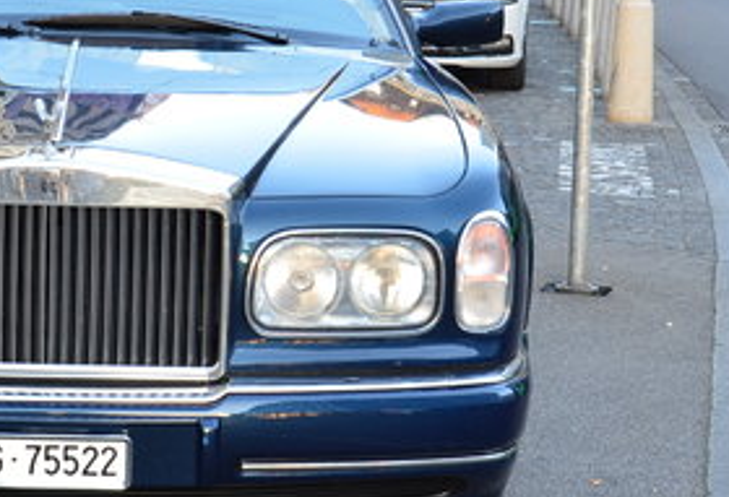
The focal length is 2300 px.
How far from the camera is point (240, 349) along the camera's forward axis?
459cm

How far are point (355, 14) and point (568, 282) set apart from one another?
311 cm

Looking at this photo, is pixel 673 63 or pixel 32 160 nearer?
pixel 32 160

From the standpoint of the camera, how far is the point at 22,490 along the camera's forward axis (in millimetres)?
4535

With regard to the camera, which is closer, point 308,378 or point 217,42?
point 308,378

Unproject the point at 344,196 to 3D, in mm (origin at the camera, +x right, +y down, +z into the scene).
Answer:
(-40, -106, 4714)

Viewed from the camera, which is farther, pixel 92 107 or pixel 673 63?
pixel 673 63

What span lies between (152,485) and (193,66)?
1.31 meters

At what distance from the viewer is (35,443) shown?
448 cm

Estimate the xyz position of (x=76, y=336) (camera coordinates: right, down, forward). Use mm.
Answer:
(-568, 175, 4528)

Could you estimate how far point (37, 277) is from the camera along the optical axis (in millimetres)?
4507

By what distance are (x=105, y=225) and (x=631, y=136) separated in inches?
391

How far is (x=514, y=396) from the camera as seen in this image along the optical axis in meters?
4.83

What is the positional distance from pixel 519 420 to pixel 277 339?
583mm

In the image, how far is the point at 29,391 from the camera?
177 inches

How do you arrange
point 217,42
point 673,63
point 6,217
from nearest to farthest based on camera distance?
point 6,217 → point 217,42 → point 673,63

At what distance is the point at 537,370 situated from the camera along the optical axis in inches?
303

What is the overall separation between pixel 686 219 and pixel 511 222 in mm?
6212

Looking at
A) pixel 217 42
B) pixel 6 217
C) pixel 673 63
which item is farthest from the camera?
pixel 673 63

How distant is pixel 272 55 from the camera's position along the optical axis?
573 centimetres

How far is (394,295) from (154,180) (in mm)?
567

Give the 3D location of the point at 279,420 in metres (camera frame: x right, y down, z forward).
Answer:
(-0.17, 0.34, 4.56)

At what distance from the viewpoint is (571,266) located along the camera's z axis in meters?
9.09
